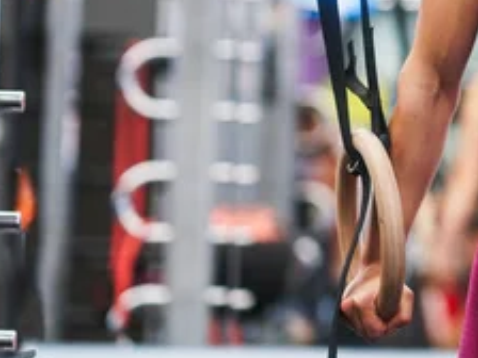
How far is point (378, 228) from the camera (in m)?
3.639
